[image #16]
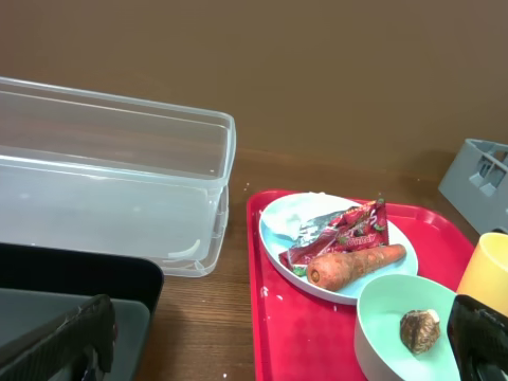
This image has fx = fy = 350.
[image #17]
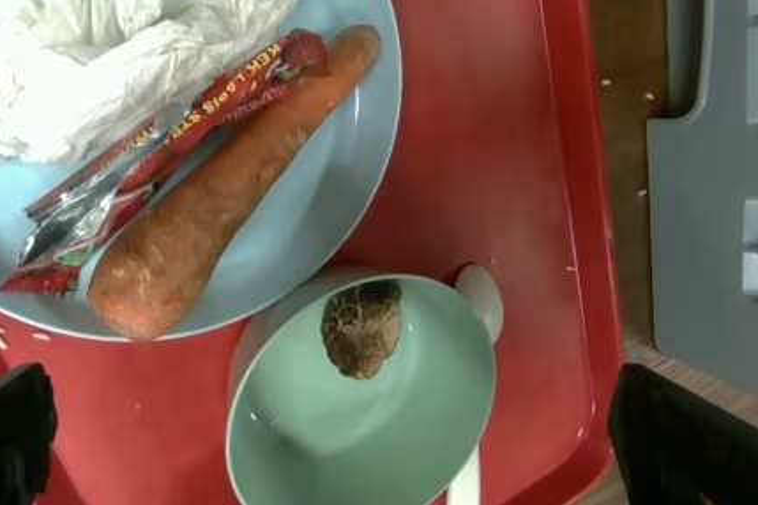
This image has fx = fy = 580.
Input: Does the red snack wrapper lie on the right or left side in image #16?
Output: right
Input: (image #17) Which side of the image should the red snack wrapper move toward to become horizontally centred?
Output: right
